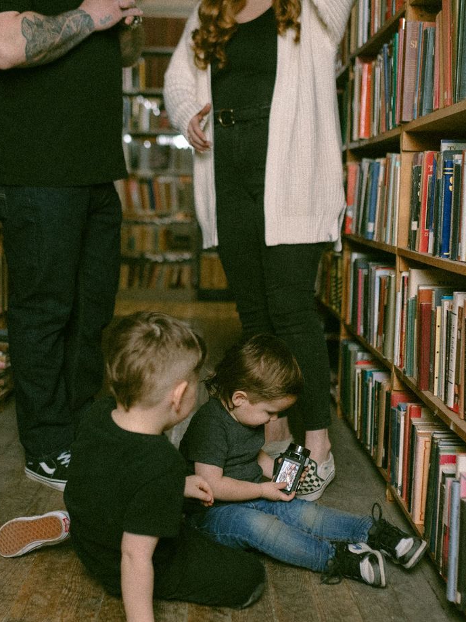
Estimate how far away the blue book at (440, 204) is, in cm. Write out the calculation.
Endpoints: (445, 151), (440, 256)
Real size ≈ 23.8 cm
Apparent size = sqrt((445 - 440)^2 + (256 - 151)^2) = 105 px
Focal length ≈ 780 px
Depth = focal length * real size / apparent size = 780 * 23.8 / 105 = 176.8 cm
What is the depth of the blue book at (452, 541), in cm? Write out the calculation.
Endpoints: (455, 479), (451, 602)
Real size ≈ 23.7 cm
Apparent size = sqrt((455 - 451)^2 + (602 - 479)^2) = 123 px
Depth = focal length * real size / apparent size = 780 * 23.7 / 123 = 150.3 cm
